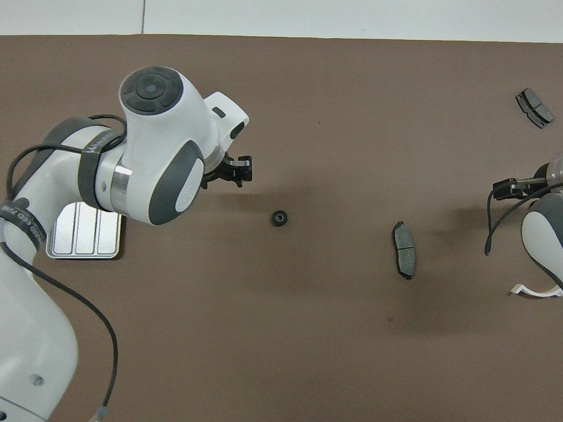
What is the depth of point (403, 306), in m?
0.85
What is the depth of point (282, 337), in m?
0.84
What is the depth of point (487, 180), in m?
0.89
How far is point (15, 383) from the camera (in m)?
0.34
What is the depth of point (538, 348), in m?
0.85
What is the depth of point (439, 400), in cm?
82.5
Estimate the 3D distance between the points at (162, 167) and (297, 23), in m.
0.59
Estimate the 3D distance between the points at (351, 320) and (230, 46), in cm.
64.3
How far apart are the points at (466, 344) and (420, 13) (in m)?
0.72
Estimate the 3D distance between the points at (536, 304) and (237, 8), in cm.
89.9
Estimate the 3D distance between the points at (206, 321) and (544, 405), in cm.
69.2
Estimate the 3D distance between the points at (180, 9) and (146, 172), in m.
0.62
